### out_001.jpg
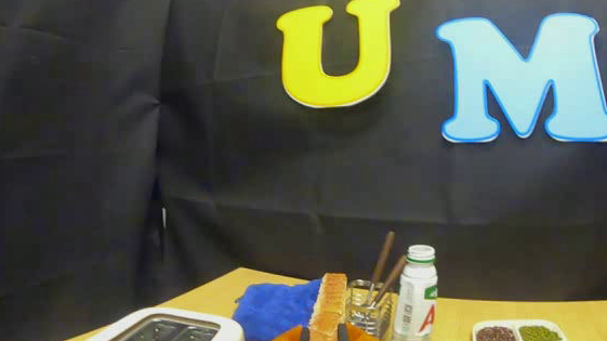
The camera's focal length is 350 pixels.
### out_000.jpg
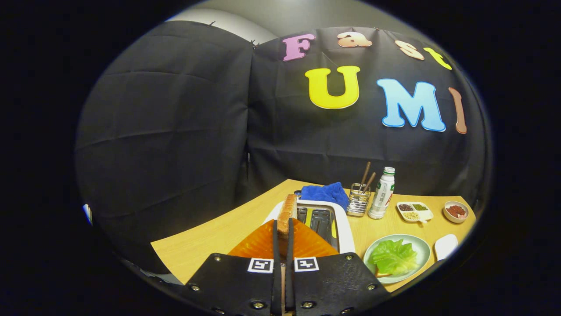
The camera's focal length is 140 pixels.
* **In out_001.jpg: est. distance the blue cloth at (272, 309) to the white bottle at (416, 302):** 24 cm.
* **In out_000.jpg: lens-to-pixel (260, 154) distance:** 103 cm.
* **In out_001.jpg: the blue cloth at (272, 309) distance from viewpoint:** 55 cm.
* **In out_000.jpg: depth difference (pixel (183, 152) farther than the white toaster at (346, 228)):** 50 cm.
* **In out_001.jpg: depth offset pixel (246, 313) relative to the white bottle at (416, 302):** 8 cm.
